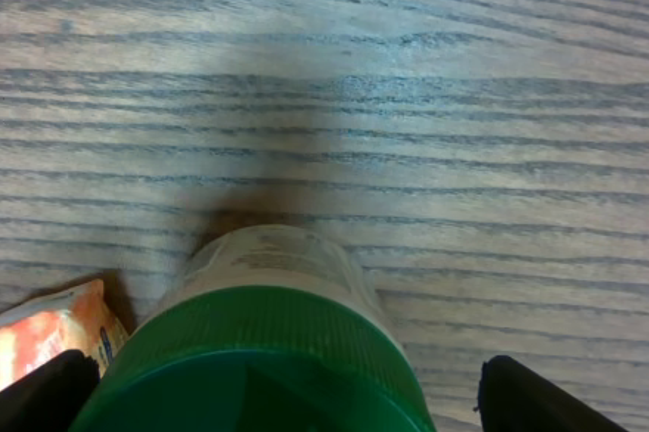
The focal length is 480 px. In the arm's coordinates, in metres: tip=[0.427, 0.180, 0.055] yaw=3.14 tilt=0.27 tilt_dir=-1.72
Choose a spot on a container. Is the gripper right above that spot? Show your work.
Container: pixel (260, 381)
Where the gripper would land: (298, 378)
Error right in the image ≈ -0.007 m
Error up in the image ≈ 0.014 m
Image right, in the arm's axes = (cos(yaw), sin(yaw)) = (cos(3.14), sin(3.14)) = (-1.000, 0.002)
Image up, in the arm's axes = (-sin(yaw), cos(yaw)) = (-0.002, -1.000)
Move = error right × image right + error up × image up = -0.007 × (-1.000, 0.002) + 0.014 × (-0.002, -1.000) = (0.007, -0.014) m
Target = tip + move = (0.427, 0.180) + (0.007, -0.014) = (0.434, 0.166) m
Distance to move = √(0.007² + (-0.014)²) = 0.016 m
Lined up (within 0.02 m)? 0.016 < 0.02, so yes
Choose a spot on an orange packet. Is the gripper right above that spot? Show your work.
Orange packet: pixel (0, 347)
Where the gripper would land: (298, 378)
Error right in the image ≈ -0.080 m
Error up in the image ≈ -0.010 m, ignoring height (the point only appears above the landing spot because of the viewpoint)
Image right, in the arm's axes = (cos(yaw), sin(yaw)) = (cos(3.14), sin(3.14)) = (-1.000, 0.002)
Image up, in the arm's axes = (-sin(yaw), cos(yaw)) = (-0.002, -1.000)
Move = error right × image right + error up × image up = -0.080 × (-1.000, 0.002) + (-0.010) × (-0.002, -1.000) = (0.080, 0.010) m
Target = tip + move = (0.427, 0.180) + (0.080, 0.010) = (0.507, 0.190) m
Distance to move = √(0.080² + 0.010²) = 0.081 m
Lined up (within 0.02 m)? 0.081 ≥ 0.02, so no
